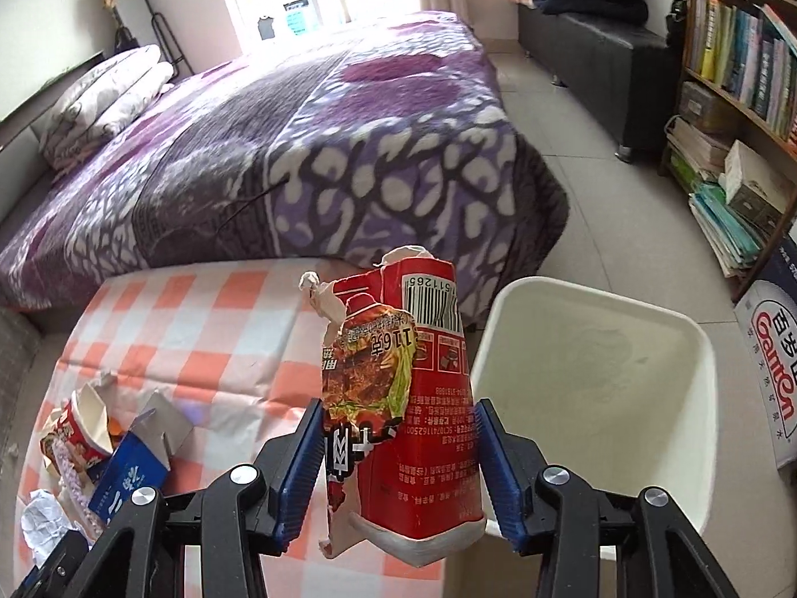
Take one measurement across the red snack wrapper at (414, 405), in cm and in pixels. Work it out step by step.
Physical span ≈ 4.5 cm
Edge pixels: (325, 409), (472, 404)
Span in the image = √((472 − 325)² + (409 − 404)²) = 147 px
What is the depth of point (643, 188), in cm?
75.1
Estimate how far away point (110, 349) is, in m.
0.338
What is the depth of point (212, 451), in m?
0.254
